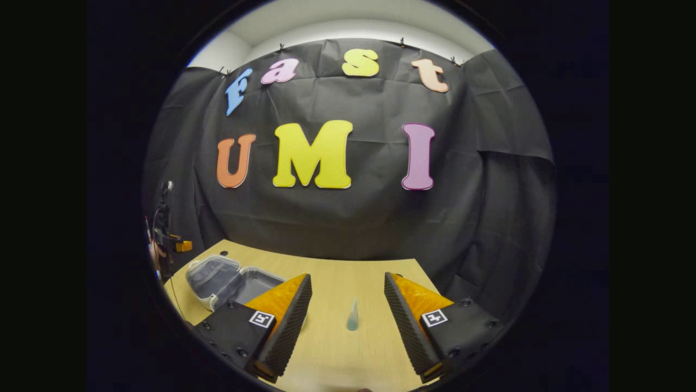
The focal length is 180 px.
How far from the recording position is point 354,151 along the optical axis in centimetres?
71.9

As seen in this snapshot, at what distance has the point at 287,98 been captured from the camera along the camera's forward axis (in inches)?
26.66

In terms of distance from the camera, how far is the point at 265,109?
2.277ft

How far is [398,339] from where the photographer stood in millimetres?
374

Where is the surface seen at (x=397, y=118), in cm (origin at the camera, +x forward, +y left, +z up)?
(66.3, -22.8, 46.6)

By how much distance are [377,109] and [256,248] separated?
1.012 metres

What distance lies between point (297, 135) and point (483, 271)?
127.3 centimetres

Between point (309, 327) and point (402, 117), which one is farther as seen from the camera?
point (402, 117)

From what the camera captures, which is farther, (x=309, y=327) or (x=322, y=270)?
(x=322, y=270)

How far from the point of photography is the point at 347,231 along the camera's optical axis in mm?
822

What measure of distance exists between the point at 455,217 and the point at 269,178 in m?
0.936

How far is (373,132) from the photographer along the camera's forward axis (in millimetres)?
690

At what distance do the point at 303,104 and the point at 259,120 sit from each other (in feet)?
0.795

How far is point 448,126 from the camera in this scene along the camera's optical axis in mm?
649

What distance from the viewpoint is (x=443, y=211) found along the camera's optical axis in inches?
30.57

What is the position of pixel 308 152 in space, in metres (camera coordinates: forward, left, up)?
(0.739, 0.162, 0.303)

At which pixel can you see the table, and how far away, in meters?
(331, 343), 0.371 meters

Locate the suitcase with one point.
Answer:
(225, 277)
